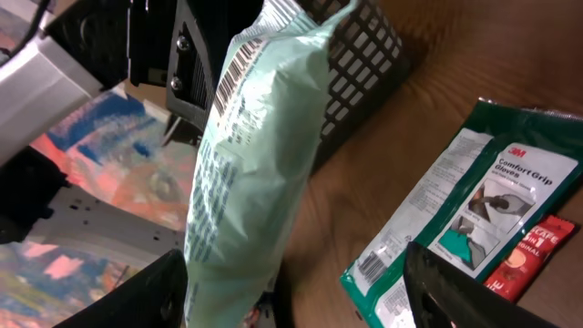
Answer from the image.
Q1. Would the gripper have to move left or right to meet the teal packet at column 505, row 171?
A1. Right

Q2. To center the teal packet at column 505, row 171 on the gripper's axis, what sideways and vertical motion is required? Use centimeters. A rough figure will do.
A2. Right 22 cm, down 6 cm

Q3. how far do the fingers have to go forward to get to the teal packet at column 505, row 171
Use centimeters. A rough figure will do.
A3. 20 cm

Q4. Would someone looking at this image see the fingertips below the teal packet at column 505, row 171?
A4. Yes

